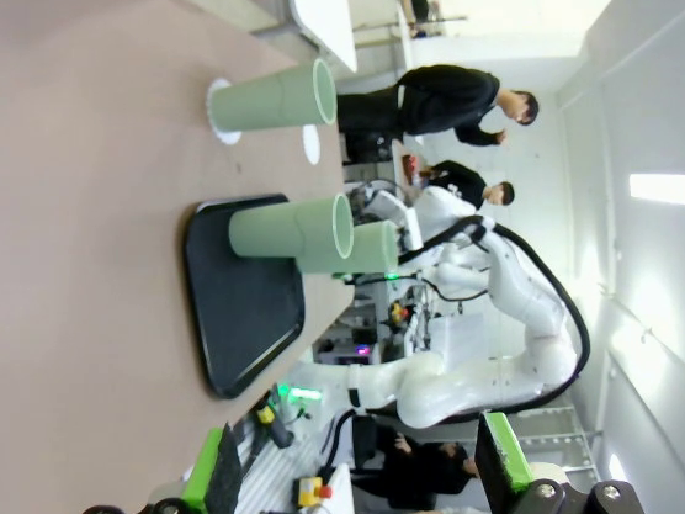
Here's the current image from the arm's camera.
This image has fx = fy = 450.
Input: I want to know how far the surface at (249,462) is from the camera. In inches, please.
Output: Somewhere near 35 in.
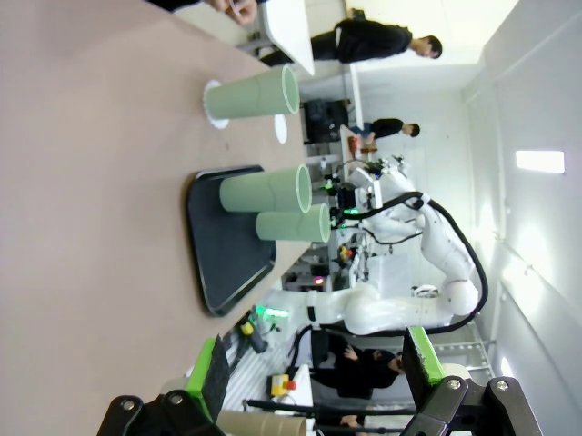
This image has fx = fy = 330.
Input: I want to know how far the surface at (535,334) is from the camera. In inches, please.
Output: Somewhere near 111 in.
